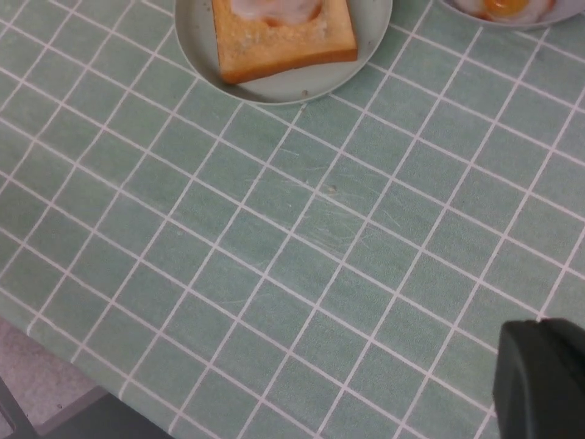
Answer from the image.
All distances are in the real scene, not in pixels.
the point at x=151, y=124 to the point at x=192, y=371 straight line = 21.7cm
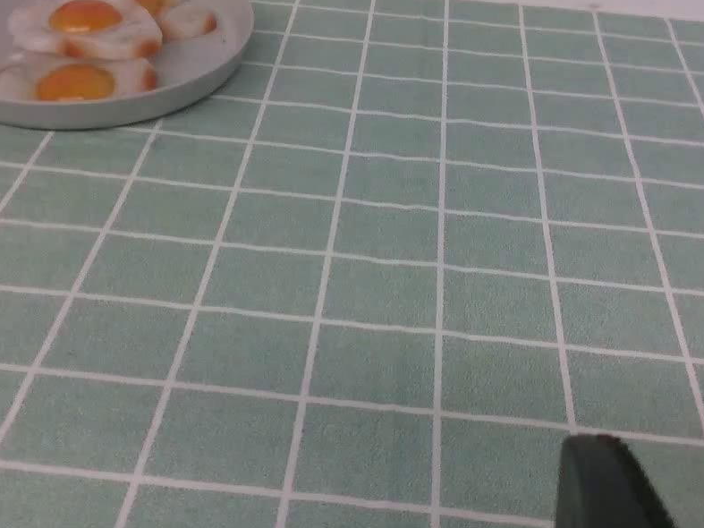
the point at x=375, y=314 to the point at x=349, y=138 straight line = 13.1cm
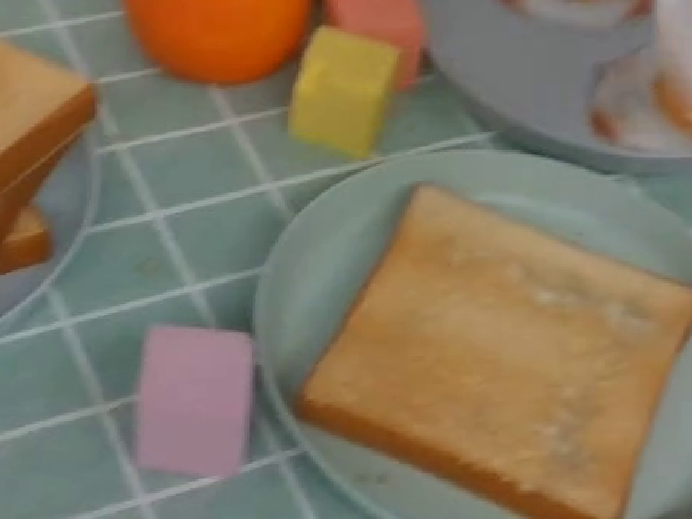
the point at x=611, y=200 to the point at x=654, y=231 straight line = 2.3cm
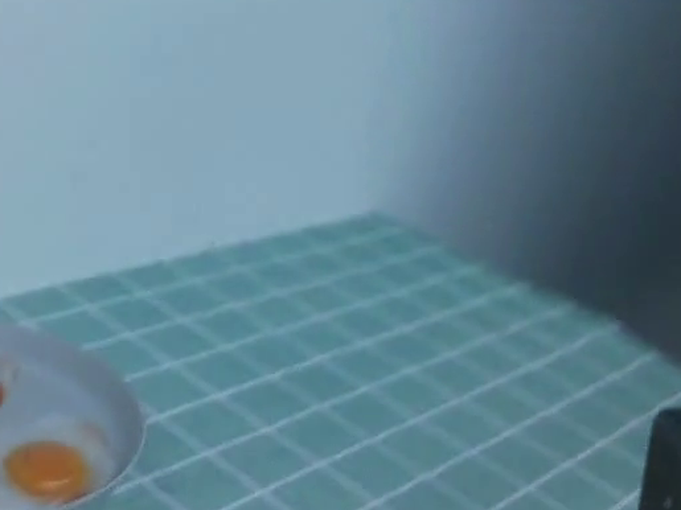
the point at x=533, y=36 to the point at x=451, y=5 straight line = 17.0cm
